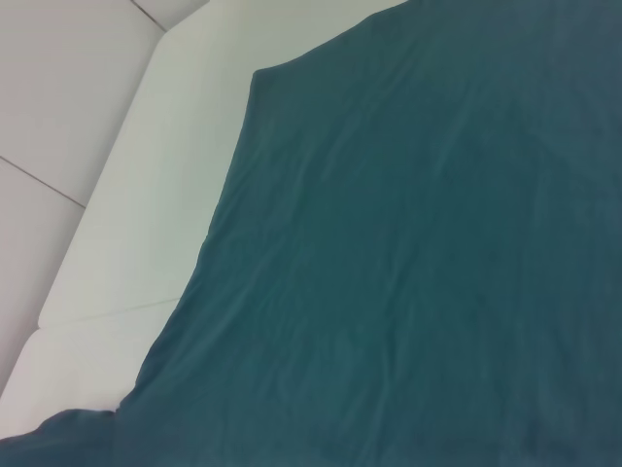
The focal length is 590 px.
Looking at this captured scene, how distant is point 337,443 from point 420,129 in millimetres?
258

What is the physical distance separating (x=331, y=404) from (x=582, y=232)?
196mm

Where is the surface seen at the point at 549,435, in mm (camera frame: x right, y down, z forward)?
(118, 102, 302)

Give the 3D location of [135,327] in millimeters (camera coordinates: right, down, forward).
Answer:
(-196, 99, 638)

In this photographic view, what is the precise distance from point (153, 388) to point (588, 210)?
40.5 cm

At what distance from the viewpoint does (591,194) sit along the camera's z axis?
357 millimetres

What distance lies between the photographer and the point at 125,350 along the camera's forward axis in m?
0.627

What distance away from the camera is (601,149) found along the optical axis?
36.9 cm

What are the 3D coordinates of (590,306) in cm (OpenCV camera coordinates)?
(14.8, 3.9, 32.2)

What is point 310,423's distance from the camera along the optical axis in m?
0.409

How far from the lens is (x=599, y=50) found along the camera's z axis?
40.9cm

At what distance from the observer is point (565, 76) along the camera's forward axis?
16.44 inches

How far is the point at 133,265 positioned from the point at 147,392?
207mm

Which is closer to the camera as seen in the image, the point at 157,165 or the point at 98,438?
the point at 98,438

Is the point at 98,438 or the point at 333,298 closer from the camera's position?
the point at 333,298

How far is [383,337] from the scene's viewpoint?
1.330 feet

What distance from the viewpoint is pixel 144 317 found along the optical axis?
2.089 feet

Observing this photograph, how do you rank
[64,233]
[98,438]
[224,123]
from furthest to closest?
[64,233]
[224,123]
[98,438]

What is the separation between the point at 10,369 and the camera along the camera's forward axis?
814 millimetres

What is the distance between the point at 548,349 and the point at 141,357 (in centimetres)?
41.5

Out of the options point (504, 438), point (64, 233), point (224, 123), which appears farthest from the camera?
point (64, 233)

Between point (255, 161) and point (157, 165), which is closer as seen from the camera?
point (255, 161)

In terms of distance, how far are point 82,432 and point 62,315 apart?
23.7 centimetres
